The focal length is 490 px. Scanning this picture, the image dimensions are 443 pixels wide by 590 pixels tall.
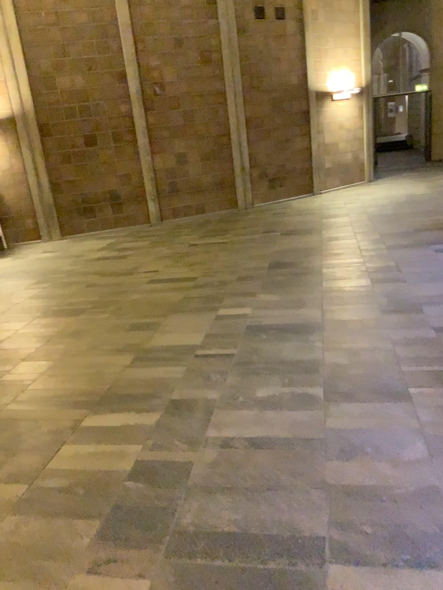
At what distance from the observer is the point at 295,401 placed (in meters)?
2.74

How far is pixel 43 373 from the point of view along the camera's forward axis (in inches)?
137

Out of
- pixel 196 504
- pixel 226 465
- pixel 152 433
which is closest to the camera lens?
pixel 196 504

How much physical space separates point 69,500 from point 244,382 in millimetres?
1241

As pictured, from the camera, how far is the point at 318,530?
184 cm

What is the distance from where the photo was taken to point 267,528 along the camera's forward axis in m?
1.88

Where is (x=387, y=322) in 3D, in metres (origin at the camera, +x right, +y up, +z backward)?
(1.24, -0.25, -3.64)

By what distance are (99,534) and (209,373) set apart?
1.38 m

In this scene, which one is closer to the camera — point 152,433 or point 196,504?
point 196,504

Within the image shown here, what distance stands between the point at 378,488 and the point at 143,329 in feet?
8.20

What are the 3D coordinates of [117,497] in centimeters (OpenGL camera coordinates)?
(-45, -91, -214)

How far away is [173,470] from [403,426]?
113 centimetres

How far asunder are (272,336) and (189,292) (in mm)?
1443

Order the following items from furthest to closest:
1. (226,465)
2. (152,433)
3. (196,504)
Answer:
(152,433)
(226,465)
(196,504)

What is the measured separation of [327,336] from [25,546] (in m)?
2.34

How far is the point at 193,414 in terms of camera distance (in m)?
2.72

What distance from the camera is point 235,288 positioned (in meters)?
4.87

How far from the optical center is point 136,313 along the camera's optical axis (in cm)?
450

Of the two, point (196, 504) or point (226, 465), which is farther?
point (226, 465)

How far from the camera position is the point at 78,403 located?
9.84 feet

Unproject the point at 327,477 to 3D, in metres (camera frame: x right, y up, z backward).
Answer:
(0.46, -0.81, -2.12)

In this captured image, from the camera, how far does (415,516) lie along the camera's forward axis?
6.10 feet
